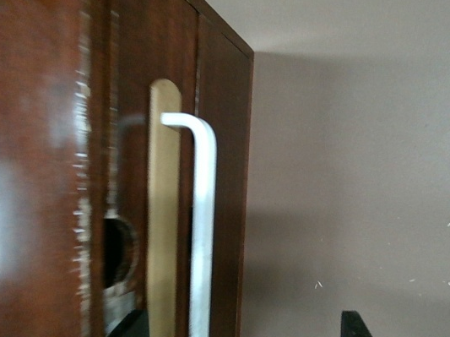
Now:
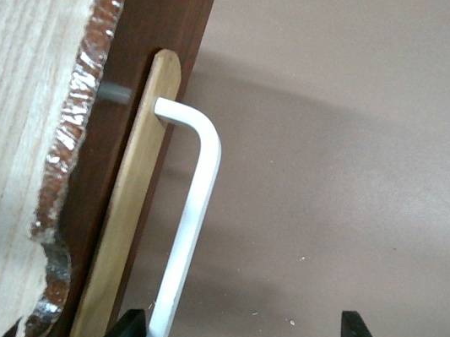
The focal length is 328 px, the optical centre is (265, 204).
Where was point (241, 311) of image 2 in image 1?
[398, 280]
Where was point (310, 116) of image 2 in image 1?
[433, 90]
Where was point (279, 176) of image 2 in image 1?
[412, 153]
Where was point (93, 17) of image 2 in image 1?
moved
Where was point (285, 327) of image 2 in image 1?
[445, 289]
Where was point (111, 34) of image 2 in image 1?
moved
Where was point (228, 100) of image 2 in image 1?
[349, 96]
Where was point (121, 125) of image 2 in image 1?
moved
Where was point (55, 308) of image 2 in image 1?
moved
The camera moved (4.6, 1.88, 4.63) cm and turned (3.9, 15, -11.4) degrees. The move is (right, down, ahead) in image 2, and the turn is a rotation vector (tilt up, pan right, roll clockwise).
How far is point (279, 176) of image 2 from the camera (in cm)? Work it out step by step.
Same point in image 1: (412, 153)
Lens distortion: small
Corrected for the turn = (412, 153) rotated by (-3.9, -15, 11.4) degrees = (322, 198)
Parallax in x = 322 − 279 = 43 px
Pixels from centre = 322 − 265 = 57 px
Depth = (focal length × move right − pixels from centre × move ahead) / parallax = (328 × 4.6 − 57 × 4.63) / 43 = (1508.8 − 263.91) / 43 = 1244.89 / 43 = 29.0 cm
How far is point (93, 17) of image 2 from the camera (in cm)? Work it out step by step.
Same point in image 1: it moved, so can't triangulate
Depth ≈ 10.0 cm
